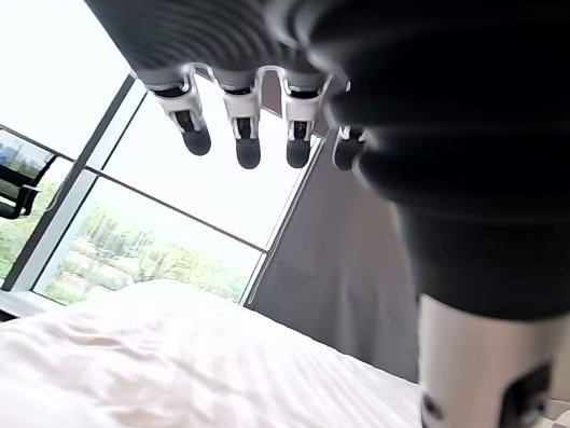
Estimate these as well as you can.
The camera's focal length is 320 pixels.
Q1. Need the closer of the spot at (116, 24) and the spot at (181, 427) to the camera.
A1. The spot at (116, 24)

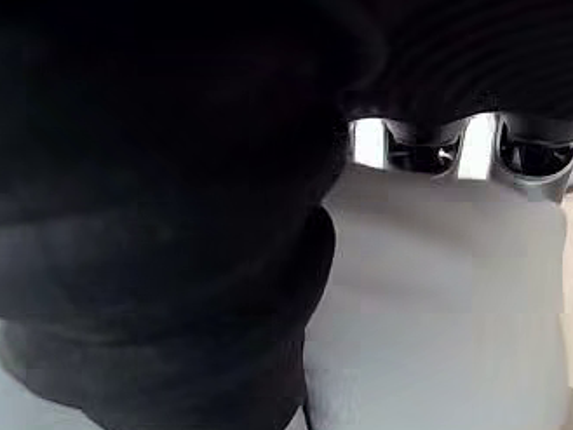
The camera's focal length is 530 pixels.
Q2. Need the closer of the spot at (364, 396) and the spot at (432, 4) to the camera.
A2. The spot at (432, 4)

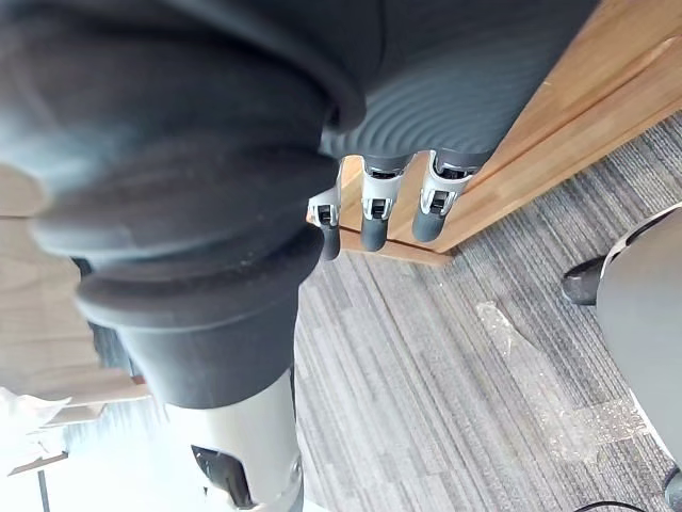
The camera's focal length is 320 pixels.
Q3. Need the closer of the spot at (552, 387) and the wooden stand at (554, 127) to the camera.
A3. The wooden stand at (554, 127)

